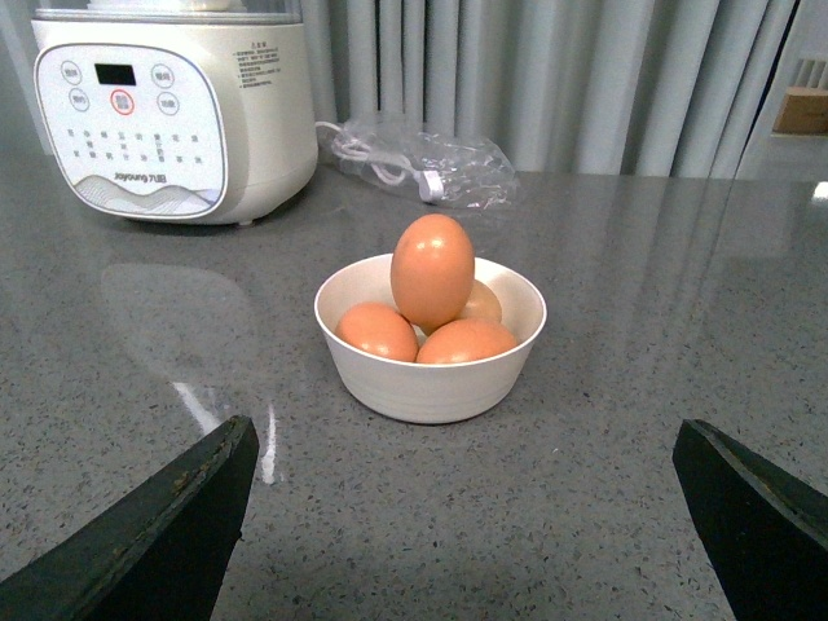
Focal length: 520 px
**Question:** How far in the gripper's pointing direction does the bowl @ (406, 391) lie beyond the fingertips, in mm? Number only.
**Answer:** 112

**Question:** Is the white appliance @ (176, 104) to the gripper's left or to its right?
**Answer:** left

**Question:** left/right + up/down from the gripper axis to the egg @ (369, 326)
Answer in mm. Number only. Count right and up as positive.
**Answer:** (-31, -64)

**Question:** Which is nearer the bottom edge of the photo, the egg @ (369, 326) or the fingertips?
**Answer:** the fingertips

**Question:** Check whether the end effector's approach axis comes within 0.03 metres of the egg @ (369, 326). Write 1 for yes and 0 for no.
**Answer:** 0

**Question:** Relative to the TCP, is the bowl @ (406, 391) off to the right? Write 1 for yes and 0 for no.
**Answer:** 0

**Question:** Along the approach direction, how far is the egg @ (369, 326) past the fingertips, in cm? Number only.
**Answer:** 14.6

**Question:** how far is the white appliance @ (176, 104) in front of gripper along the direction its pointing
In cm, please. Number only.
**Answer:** 34.3

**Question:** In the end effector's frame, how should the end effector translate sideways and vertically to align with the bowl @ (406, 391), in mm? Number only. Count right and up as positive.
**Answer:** (-12, -78)

